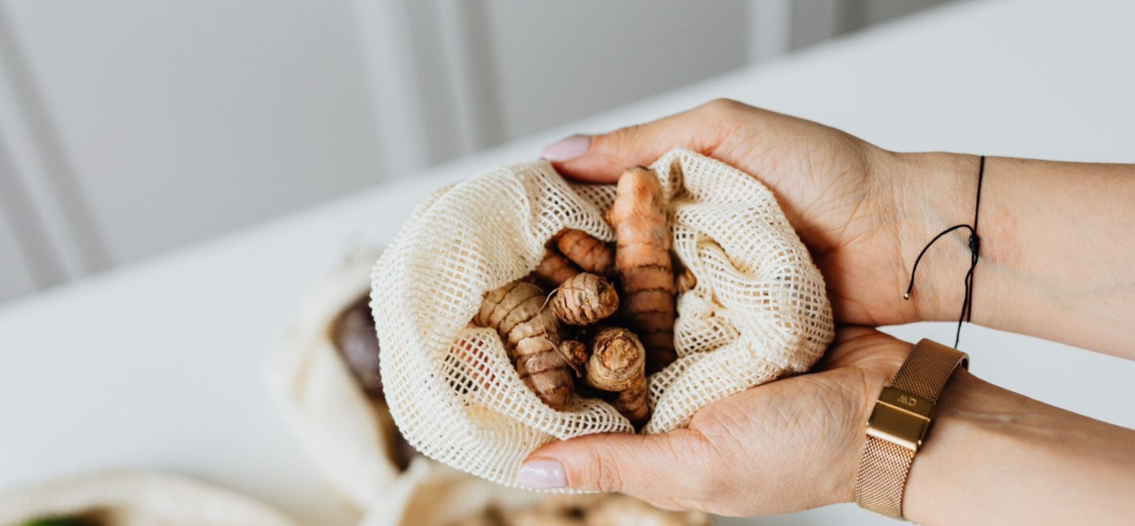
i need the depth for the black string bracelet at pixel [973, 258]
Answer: 0.348 meters
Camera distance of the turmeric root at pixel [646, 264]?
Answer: 0.316 meters
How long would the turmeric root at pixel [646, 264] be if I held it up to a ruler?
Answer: 0.064 meters
